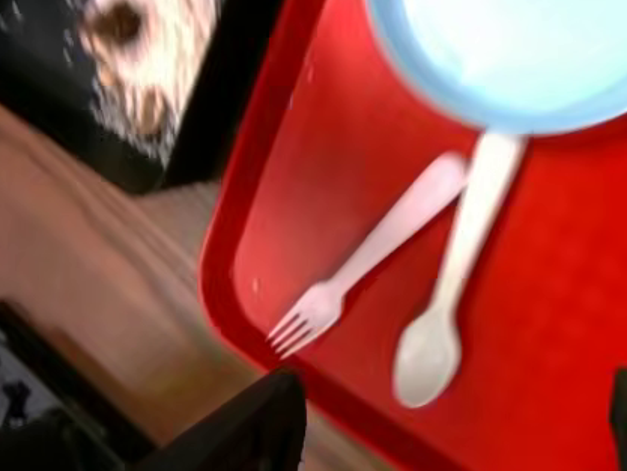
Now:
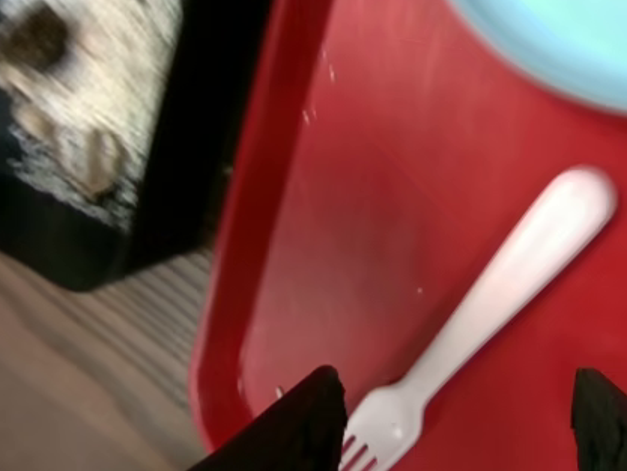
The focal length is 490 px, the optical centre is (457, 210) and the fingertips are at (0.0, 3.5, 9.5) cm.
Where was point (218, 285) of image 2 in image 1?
[224, 199]
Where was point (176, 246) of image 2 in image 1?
[197, 175]
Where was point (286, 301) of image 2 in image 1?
[267, 220]
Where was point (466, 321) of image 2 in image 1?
[373, 243]
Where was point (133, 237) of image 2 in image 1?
[169, 165]
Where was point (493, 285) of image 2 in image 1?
[391, 223]
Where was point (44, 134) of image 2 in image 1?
[114, 88]
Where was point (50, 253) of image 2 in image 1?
[113, 171]
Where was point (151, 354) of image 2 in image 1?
[172, 249]
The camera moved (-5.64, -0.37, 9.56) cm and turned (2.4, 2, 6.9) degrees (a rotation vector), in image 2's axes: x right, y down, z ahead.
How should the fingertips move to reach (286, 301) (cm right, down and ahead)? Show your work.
Same point in image 1: (267, 220)
Lens distortion: small
With the camera's turn undone = (267, 220) rotated by (-2.4, -2, -6.9) degrees = (250, 265)
Shift in x = 250 − 286 = -36 px
Pixels from centre = 250 − 457 = -207 px
Depth = (focal length × move right − pixels from centre × move ahead) / shift = (490 × (-5.64) − (-207) × 9.56) / (-36) = (-2763.6 − (-1978.92)) / (-36) = -784.68 / (-36) = 21.8 cm
Right of the camera = (x − centre x) × depth / focal length = (286 − 457) × 21.8 / 490 = -7.6 cm
Down from the camera = (y − centre y) × depth / focal length = (301 − 210) × 21.8 / 490 = 4.0 cm
From the fingertips = (right, down, depth) − fingertips = (-7.6, 4.0, 21.8) − (0.0, 3.5, 9.5) = (-7.6, 0.5, 12.3) cm
Between the fingers? no
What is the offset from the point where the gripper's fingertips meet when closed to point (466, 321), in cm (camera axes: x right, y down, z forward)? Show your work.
Same point in image 1: (373, 243)
Lens distortion: small
With the camera's turn undone = (373, 243) rotated by (-2.4, -2, -6.9) degrees = (361, 275)
Shift in x = 361 − 466 = -105 px
Pixels from centre = 361 − 457 = -96 px
Depth = (focal length × move right − pixels from centre × move ahead) / shift = (490 × (-5.64) − (-96) × 9.56) / (-105) = (-2763.6 − (-917.76)) / (-105) = -1845.84 / (-105) = 17.6 cm
Right of the camera = (x − centre x) × depth / focal length = (466 − 457) × 17.6 / 490 = 0.3 cm
Down from the camera = (y − centre y) × depth / focal length = (321 − 210) × 17.6 / 490 = 4.0 cm
From the fingertips = (right, down, depth) − fingertips = (0.3, 4.0, 17.6) − (0.0, 3.5, 9.5) = (0.3, 0.5, 8.1) cm
Between the fingers? no
